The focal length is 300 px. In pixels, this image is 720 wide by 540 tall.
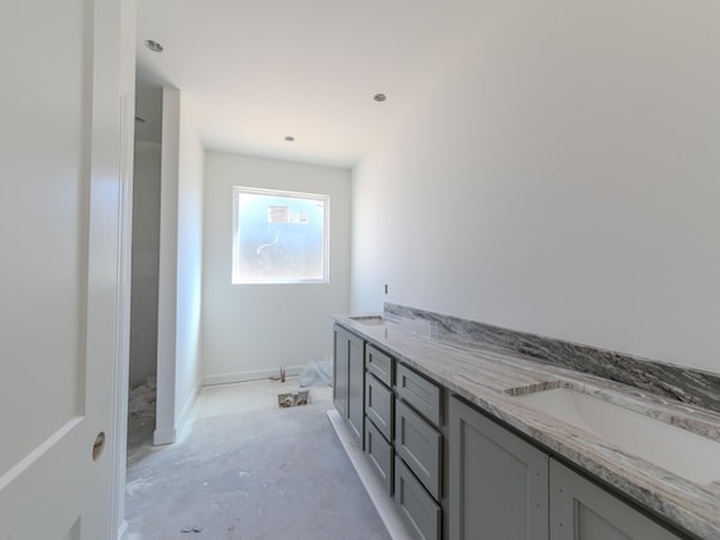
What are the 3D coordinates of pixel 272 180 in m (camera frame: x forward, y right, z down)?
(3.67, -1.07, -1.11)

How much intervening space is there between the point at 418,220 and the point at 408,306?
2.42ft

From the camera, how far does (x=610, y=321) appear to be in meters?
1.15

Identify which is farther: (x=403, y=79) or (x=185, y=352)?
(x=185, y=352)

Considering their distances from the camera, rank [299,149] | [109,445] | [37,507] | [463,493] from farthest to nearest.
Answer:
1. [299,149]
2. [463,493]
3. [109,445]
4. [37,507]

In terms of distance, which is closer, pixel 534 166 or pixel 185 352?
pixel 534 166

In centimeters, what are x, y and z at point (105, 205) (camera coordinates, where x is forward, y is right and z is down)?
(71, -60, -15)

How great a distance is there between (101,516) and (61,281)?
59 centimetres

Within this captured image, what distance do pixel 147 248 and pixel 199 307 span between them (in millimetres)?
939

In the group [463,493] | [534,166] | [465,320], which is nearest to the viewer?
[463,493]

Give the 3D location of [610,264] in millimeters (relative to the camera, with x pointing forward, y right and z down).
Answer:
(1148, 971, -20)

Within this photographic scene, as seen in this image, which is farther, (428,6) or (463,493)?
(428,6)

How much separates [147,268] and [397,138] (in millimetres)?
3064

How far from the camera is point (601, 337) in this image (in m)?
1.18

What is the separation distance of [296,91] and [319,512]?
2803 mm

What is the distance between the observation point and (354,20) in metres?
1.66

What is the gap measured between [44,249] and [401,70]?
87.4 inches

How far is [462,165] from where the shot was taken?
1969mm

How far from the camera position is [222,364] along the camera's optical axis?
346cm

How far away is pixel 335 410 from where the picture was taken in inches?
111

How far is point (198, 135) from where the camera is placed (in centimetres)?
295

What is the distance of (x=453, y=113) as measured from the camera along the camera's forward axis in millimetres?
2036

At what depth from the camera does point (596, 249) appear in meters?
1.20
